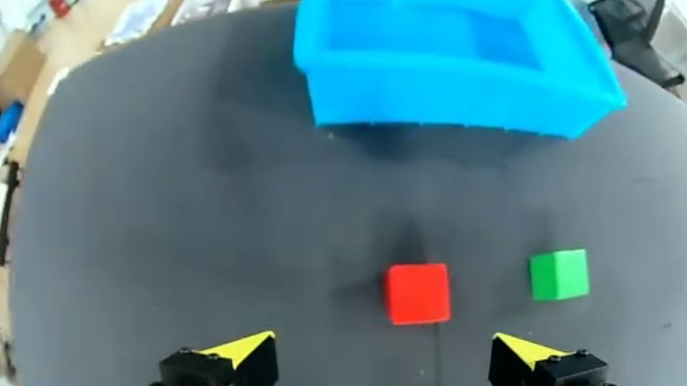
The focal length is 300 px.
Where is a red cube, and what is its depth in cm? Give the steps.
Location: (419, 291)
Endpoints: (385, 296), (449, 291)
Size in pixels = √((449 - 385)² + (296 - 291)²) = 64 px
Physical size ≈ 3.3 cm
Distance = focal length · physical size / size in pixels = 300 · 3.3 / 64 = 15.5 cm
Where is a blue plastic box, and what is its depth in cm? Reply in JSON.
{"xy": [448, 45], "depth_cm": 21.9}
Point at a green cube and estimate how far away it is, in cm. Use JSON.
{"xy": [558, 274], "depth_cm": 15.8}
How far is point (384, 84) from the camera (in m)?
0.152
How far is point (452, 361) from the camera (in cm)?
16.9
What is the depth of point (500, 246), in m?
0.188
